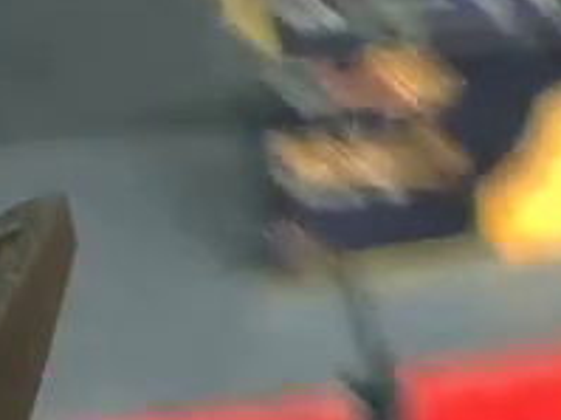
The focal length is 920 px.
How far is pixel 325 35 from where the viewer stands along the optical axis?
26.2 centimetres

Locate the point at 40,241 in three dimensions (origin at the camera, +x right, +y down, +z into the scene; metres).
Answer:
(-0.028, 0.004, 0.114)

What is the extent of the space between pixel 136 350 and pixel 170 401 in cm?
2.4

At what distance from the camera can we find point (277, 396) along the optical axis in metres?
0.295

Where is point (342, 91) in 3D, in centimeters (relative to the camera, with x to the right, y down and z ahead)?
(1.9, -3.5, 27.5)

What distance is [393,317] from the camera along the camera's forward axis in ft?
1.030

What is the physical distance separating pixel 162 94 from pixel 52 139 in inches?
2.10

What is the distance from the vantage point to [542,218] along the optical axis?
324 mm

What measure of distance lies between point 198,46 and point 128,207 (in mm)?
115

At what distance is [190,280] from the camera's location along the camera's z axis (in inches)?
13.11

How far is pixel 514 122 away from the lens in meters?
0.291

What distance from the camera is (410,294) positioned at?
32.1 cm

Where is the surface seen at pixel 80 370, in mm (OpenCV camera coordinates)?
(-64, 53, 305)

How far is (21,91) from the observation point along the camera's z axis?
42.1 centimetres

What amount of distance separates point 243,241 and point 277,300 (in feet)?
0.107

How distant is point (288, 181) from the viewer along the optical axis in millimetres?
295

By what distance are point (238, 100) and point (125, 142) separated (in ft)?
0.181
